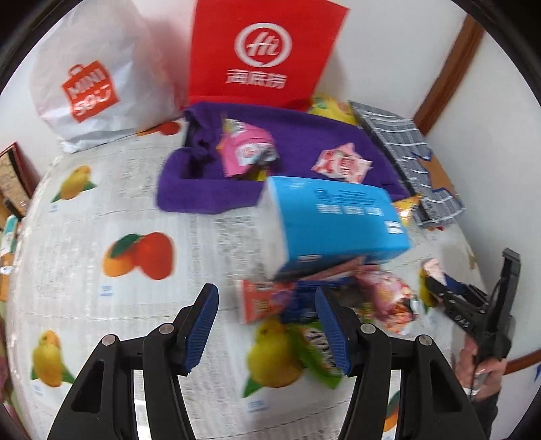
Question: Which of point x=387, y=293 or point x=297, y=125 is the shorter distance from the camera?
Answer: point x=387, y=293

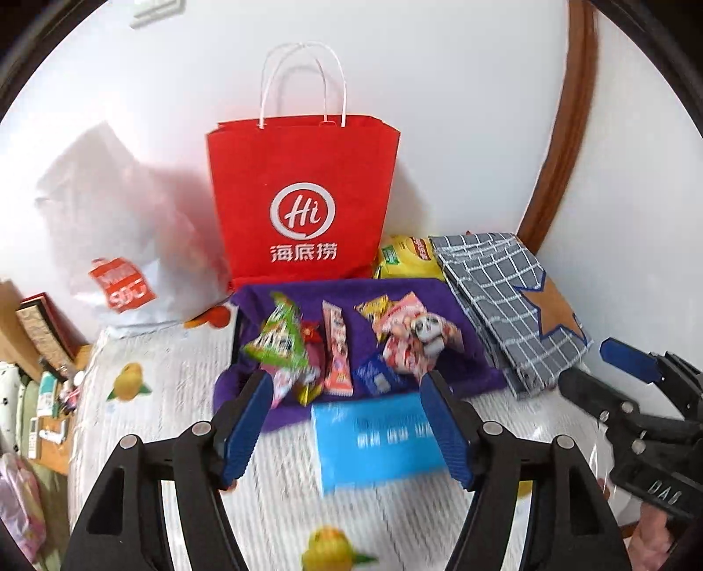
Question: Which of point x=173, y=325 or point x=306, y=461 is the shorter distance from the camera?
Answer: point x=306, y=461

